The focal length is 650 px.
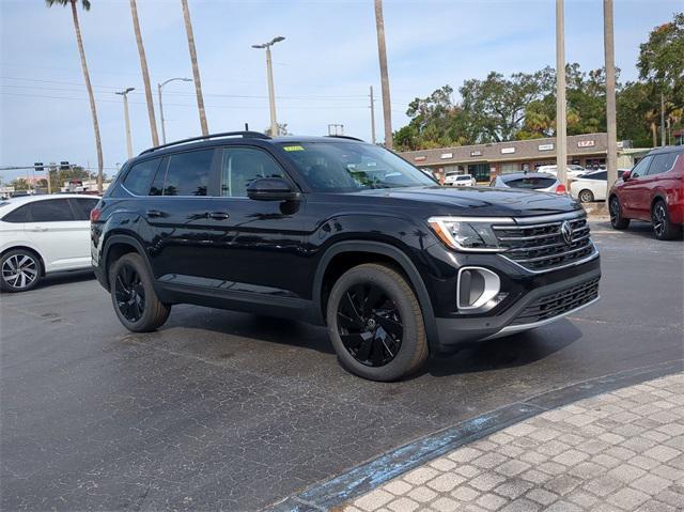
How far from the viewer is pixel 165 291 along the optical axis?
6.27 m

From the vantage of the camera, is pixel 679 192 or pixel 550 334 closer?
pixel 550 334

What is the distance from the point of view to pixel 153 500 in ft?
10.5

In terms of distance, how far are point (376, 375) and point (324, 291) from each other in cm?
78

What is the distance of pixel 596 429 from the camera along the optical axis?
11.7 feet

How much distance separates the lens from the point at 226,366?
5438 mm

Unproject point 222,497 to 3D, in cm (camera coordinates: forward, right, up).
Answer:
(320, -59, -119)

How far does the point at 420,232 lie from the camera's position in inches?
168

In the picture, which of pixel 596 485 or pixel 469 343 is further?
pixel 469 343

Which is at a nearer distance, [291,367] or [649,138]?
[291,367]

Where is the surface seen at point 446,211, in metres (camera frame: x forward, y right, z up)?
(4.25, 0.69, 0.30)

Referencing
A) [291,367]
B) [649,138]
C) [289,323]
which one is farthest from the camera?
[649,138]

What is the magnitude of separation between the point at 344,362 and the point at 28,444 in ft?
7.13

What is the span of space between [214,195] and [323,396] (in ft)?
7.31

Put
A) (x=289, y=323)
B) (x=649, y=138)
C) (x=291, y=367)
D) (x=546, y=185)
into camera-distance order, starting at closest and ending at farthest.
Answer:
(x=291, y=367), (x=289, y=323), (x=546, y=185), (x=649, y=138)

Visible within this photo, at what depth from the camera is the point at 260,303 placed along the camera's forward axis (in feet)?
17.5

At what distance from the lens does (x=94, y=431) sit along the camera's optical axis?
13.7ft

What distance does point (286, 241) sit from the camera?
5043 mm

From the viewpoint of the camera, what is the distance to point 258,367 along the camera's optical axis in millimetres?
5340

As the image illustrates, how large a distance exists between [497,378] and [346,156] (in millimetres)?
2270

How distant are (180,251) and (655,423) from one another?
4.16 m

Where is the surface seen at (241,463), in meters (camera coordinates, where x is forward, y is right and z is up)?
(3.56, -0.56, -1.14)

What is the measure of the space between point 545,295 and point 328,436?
171cm
